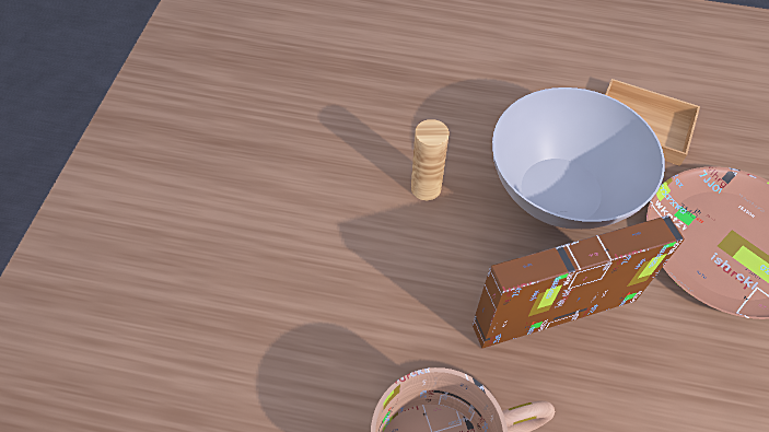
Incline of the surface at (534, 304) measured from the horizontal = 90°
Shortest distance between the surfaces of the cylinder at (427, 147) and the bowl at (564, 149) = 35 millimetres
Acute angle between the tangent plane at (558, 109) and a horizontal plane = 64°
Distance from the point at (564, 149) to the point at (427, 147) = 143 millimetres
